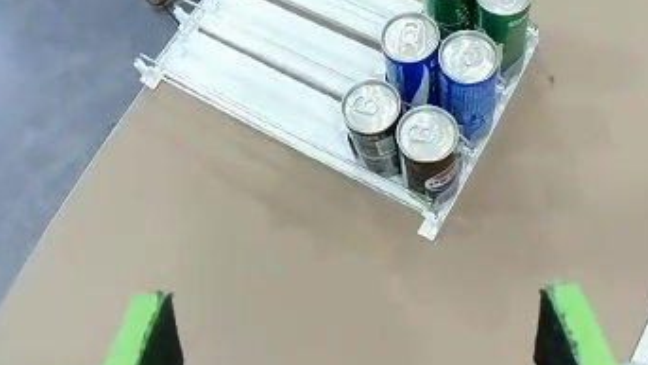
How long would a straight line from the black can near (426, 135) to the blue-and-white can near (409, 34) be?
I'd say 9.0 centimetres.
Before I do anything, I need to know how wide the black can near (426, 135) is.
The black can near (426, 135): about 4.7 centimetres.
what is distance of the blue-and-white can near (409, 34) to the camera
I'd say 58.5 centimetres.
What's the depth to the black can near (426, 135)?
It's about 56.0 centimetres away.
